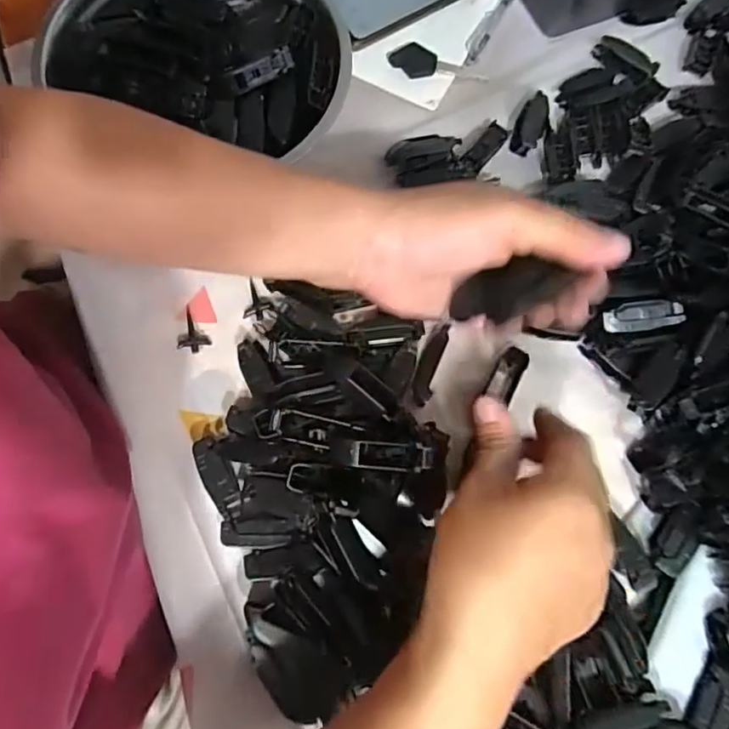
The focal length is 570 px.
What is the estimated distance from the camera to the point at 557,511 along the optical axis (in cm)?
24.8

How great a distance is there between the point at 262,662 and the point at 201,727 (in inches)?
1.70

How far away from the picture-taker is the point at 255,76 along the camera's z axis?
0.346 meters

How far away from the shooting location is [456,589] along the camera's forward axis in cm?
24.3

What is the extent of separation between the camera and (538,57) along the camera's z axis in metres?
0.433

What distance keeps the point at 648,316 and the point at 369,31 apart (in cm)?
28.8

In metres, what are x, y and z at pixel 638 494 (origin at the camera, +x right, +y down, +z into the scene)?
(0.166, 0.076, 0.383)

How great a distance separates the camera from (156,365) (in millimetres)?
364

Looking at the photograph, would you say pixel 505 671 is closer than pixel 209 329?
Yes

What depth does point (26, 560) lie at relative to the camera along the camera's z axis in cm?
22.2

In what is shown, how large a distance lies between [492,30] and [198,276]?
30.3 centimetres

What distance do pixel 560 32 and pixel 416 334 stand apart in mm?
283

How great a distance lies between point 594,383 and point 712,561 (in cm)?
11.4

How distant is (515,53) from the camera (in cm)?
43.0

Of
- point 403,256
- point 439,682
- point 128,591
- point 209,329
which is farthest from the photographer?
point 209,329

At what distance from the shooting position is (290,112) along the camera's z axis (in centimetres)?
35.4

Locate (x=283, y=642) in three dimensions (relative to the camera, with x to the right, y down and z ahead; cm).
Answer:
(-4.7, 14.9, 33.1)

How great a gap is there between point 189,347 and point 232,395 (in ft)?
0.143

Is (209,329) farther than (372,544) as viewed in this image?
Yes

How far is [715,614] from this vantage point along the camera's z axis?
13.81 inches

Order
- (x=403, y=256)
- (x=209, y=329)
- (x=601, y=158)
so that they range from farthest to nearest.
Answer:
(x=601, y=158) → (x=209, y=329) → (x=403, y=256)

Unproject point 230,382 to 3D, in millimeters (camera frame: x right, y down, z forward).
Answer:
(-90, 10, 370)

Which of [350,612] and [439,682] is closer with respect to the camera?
[439,682]
